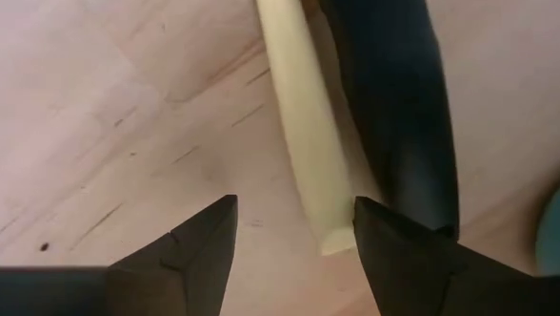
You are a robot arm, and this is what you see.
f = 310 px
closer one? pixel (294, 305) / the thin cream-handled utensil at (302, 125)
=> thin cream-handled utensil at (302, 125)
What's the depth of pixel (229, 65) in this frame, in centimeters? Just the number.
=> 10.5
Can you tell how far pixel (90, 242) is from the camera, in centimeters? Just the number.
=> 11.5
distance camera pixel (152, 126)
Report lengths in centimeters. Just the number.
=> 10.7
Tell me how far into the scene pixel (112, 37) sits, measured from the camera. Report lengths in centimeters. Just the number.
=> 9.8
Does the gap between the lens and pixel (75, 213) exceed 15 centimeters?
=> Nope
